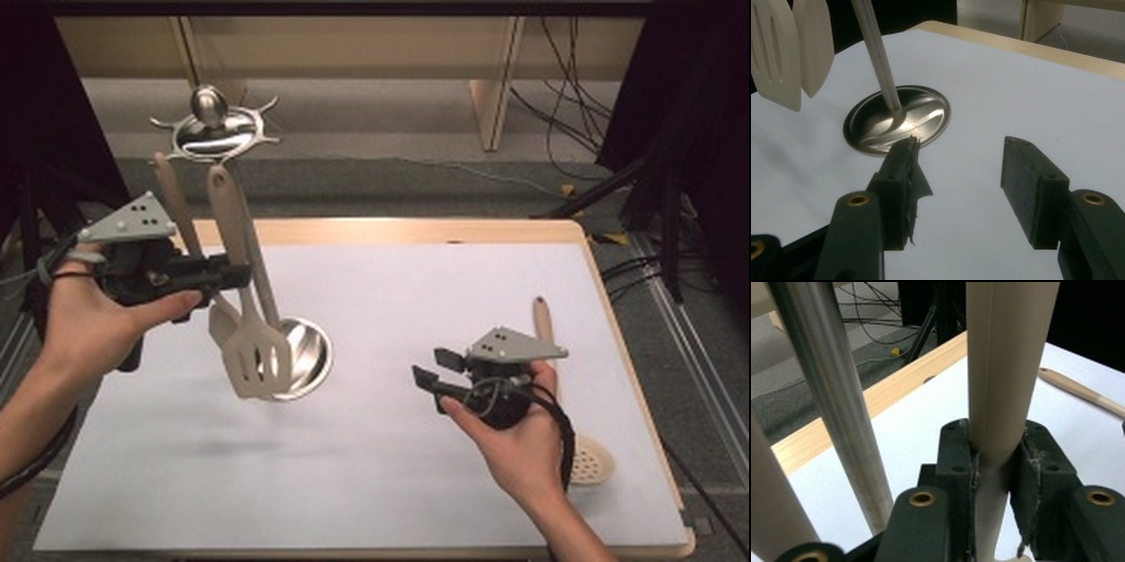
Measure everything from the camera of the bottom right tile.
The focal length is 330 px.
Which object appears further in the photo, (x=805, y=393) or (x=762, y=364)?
(x=762, y=364)

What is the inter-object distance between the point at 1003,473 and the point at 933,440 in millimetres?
378

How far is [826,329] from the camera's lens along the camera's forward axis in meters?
0.105

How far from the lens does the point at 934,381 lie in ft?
1.882

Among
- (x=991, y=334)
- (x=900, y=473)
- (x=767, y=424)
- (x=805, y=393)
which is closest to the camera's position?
(x=991, y=334)

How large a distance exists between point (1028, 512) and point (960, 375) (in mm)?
512

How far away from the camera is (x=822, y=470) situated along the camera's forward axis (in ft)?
1.446

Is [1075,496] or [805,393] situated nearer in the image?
[1075,496]

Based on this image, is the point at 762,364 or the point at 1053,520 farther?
the point at 762,364

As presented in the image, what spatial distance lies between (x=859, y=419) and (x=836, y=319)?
0.042 meters

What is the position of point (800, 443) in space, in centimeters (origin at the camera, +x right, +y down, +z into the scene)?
(-20.4, 3.2, 50.3)

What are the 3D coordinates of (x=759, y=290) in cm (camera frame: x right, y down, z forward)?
(-72.4, -53.7, 138.3)

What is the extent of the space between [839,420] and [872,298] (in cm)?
212.0

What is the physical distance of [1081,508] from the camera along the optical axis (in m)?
0.064

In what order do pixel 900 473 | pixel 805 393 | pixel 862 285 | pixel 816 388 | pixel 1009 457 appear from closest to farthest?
pixel 1009 457 → pixel 816 388 → pixel 900 473 → pixel 805 393 → pixel 862 285

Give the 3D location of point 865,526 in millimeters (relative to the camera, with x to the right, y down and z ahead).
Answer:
(-82, 119, 380)

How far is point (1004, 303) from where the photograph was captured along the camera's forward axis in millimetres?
59

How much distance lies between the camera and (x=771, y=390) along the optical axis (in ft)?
5.156

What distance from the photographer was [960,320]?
1555 mm

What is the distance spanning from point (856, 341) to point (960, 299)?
2.049 ft

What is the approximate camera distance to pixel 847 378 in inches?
4.74

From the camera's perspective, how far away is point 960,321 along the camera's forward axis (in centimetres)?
156.1

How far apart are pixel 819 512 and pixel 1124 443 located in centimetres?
41.4
